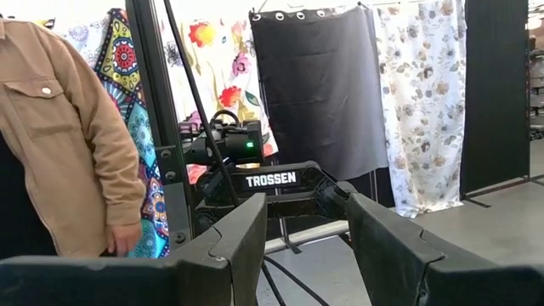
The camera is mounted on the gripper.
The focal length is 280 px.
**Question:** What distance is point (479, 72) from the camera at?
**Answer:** 2.51 meters

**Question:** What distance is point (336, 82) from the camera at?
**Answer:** 2.22 meters

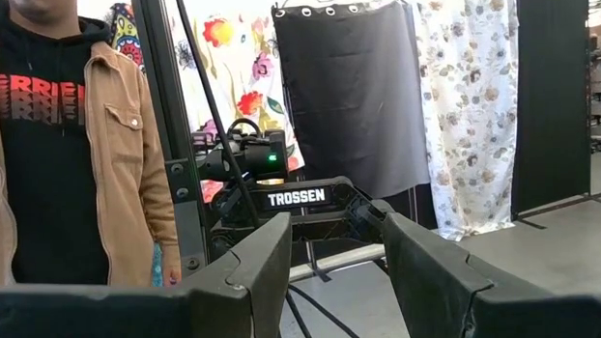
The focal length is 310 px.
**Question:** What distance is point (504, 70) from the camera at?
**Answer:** 2.42 meters

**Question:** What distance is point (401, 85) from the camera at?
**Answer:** 2.29 meters

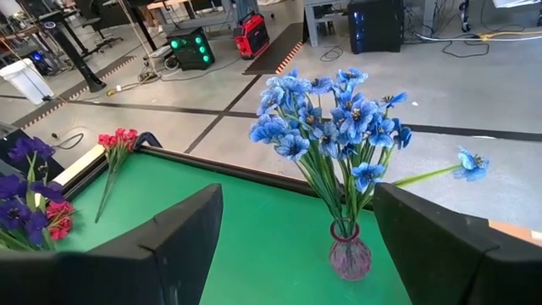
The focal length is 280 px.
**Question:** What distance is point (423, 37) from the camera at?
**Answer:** 2.50 meters

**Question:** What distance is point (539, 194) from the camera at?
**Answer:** 1.25 meters

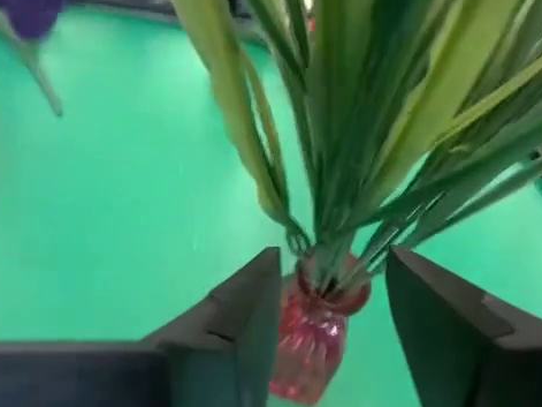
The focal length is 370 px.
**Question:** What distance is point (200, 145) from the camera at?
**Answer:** 0.38 meters

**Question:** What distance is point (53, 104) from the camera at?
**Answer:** 0.38 meters

